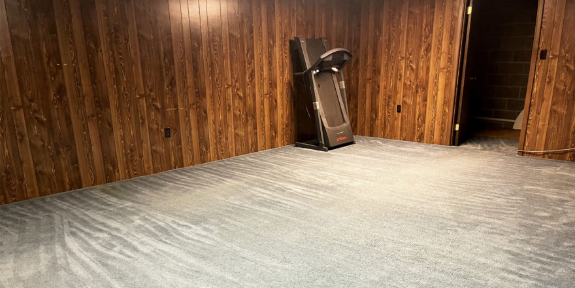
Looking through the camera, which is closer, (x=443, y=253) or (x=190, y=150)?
(x=443, y=253)

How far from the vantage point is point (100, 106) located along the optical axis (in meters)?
3.11

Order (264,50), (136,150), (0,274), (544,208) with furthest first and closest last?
(264,50) > (136,150) > (544,208) > (0,274)

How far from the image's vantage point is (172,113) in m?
3.57

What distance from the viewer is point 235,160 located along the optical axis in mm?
4008

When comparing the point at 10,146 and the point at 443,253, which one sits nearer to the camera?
the point at 443,253

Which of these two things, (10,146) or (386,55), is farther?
(386,55)

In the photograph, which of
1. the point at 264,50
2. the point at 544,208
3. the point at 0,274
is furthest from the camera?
the point at 264,50

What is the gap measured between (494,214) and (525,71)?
4.28m

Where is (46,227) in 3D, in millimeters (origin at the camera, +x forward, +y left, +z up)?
(2371, 1601, -554)

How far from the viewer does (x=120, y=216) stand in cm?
252

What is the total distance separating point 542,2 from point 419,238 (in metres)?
3.04

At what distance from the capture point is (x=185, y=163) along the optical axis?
3.76 metres

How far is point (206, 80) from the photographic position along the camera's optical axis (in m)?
3.77

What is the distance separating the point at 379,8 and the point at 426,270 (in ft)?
12.8

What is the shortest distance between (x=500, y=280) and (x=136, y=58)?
320cm

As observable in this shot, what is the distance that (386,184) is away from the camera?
3.12 m

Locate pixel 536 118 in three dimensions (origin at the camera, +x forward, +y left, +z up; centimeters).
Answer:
(383, -267, 27)

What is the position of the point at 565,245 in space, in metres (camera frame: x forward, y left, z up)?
(2.04, -1.59, -0.58)

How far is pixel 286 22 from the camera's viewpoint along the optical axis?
442 cm

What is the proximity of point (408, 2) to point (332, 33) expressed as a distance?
104 centimetres

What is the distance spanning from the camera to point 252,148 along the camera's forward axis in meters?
4.35

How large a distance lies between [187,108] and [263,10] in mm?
1481
